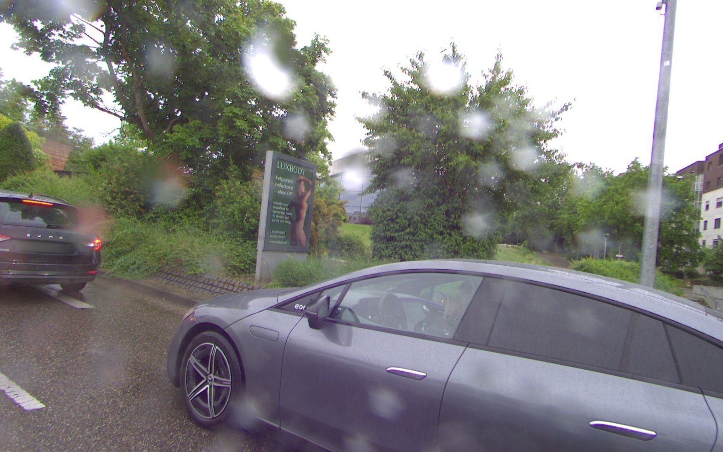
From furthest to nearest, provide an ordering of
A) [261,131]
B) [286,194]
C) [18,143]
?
[18,143] > [261,131] > [286,194]

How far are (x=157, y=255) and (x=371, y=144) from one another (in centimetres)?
526

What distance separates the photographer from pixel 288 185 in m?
8.62

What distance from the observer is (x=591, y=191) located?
4736 cm

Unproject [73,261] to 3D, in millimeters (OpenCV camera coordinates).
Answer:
(-4222, 502, 6042)

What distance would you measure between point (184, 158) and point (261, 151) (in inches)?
77.3

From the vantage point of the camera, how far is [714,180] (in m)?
55.3

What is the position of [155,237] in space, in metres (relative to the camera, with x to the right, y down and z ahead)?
(-4.84, 0.26, 9.65)

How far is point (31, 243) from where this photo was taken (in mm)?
5610

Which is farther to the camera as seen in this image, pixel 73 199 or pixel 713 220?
pixel 713 220

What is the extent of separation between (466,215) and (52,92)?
48.4ft

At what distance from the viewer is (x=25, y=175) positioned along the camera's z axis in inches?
855

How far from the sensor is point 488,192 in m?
7.52

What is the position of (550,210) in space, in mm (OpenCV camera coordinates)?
(3536, -282, 7540)

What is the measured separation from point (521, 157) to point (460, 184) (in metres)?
1.34

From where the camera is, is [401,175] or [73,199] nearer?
[401,175]

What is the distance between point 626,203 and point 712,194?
32056 mm

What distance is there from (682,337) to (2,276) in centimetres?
706

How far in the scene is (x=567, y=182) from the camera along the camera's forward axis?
7085 mm

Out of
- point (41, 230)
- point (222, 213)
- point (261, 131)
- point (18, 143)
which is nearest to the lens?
point (41, 230)

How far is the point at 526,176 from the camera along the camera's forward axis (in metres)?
7.09

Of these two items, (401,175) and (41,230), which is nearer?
(41,230)

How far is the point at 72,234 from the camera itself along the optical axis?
5.99 metres
